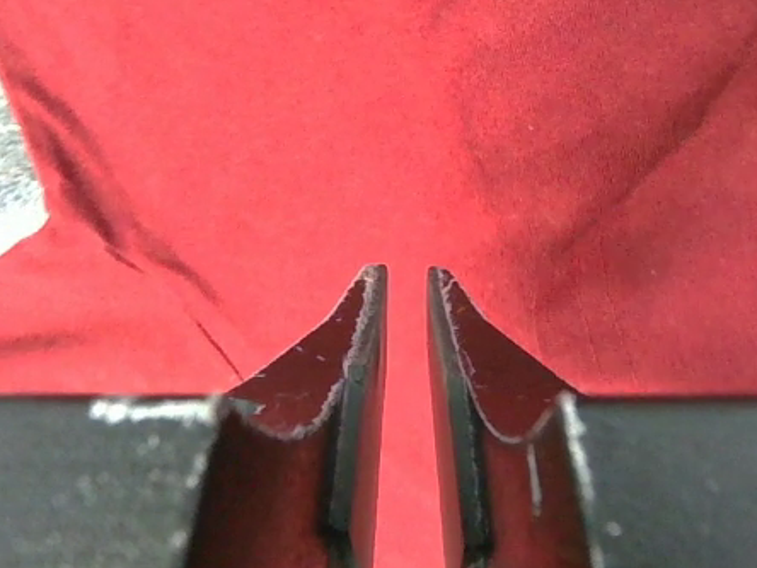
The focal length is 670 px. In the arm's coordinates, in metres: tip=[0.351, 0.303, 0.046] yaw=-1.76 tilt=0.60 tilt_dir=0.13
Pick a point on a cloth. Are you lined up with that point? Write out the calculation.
Cloth: pixel (594, 46)
Where the gripper would land, going straight down: (433, 227)
Gap right in the image ≈ 0.038 m
Gap up in the image ≈ 0.049 m
Image right, in the arm's axes = (cos(yaw), sin(yaw)) = (cos(-1.76), sin(-1.76)) = (-0.188, -0.982)
Image up, in the arm's axes = (-sin(yaw), cos(yaw)) = (0.982, -0.188)
Move = gap right * image right + gap up * image up = 0.038 * (-0.188, -0.982) + 0.049 * (0.982, -0.188) = (0.041, -0.047) m
Target = tip + move = (0.351, 0.303) + (0.041, -0.047) = (0.392, 0.256) m
Distance to move = sqrt(0.041^2 + (-0.047)^2) = 0.062 m
Lined up (within 0.02 m)? 0.062 >= 0.02, so no
